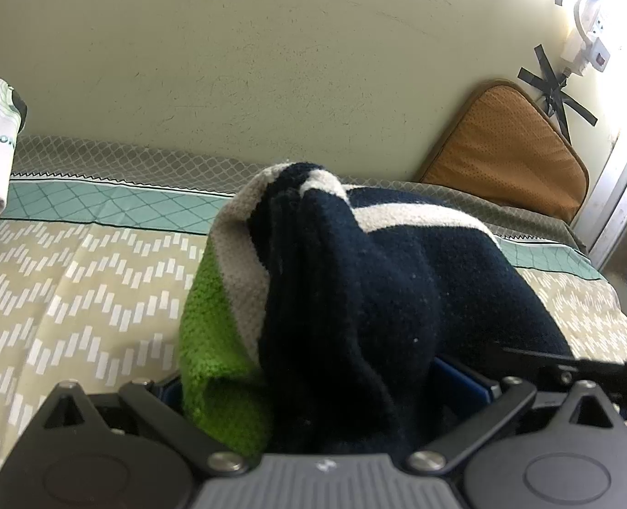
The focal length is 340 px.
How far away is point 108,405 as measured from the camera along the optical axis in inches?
3.03

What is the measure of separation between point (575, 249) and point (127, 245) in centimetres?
68.2

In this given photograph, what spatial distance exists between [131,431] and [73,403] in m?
0.02

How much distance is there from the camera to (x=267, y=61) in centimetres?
34.3

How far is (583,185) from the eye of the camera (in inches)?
20.11

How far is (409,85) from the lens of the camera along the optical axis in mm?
388

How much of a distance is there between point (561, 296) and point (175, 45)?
0.54 m

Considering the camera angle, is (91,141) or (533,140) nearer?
(91,141)

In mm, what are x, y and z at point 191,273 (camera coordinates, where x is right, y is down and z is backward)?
(-82, 12, -221)

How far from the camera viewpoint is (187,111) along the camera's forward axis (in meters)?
0.36

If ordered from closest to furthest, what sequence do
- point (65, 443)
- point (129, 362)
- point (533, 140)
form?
point (65, 443) → point (129, 362) → point (533, 140)

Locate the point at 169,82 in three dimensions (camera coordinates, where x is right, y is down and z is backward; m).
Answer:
(-0.164, -0.199, -0.330)

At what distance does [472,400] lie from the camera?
95mm

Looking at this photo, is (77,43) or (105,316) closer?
(105,316)

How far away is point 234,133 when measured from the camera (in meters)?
0.39

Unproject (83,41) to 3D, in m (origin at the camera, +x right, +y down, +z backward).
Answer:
(-0.262, -0.252, -0.268)

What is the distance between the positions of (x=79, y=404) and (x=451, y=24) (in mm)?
494

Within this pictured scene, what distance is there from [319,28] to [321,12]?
0.066 feet

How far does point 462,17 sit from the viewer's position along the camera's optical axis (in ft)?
1.09

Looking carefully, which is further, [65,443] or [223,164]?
[223,164]

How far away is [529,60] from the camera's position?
14.72 inches

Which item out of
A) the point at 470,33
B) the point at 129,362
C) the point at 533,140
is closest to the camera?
the point at 129,362

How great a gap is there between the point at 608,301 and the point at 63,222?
2.217ft
